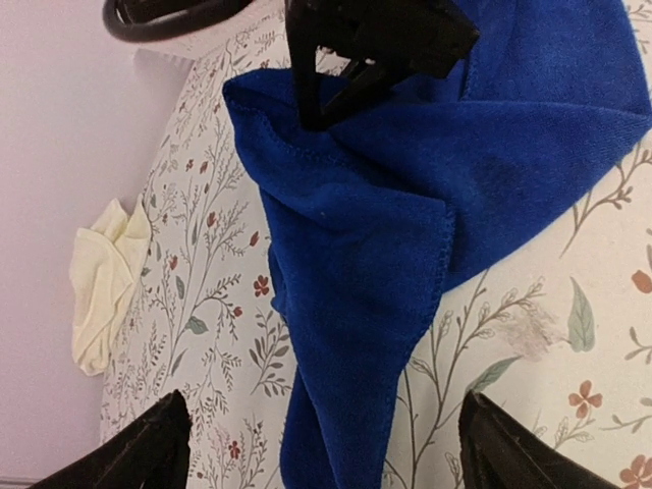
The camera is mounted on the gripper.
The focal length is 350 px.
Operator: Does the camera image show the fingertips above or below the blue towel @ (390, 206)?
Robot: below
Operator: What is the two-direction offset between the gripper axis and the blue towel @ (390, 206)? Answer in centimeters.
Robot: right 2.9 cm / up 3.5 cm
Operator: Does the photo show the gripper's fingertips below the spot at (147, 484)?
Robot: no
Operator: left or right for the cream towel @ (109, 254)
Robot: left
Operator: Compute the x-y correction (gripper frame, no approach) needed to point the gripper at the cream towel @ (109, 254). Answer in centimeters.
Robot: left 28.8 cm / down 10.4 cm
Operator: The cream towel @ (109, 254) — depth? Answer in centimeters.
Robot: 40.7 cm
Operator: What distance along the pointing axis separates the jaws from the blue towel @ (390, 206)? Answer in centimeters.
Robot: 8.2 cm
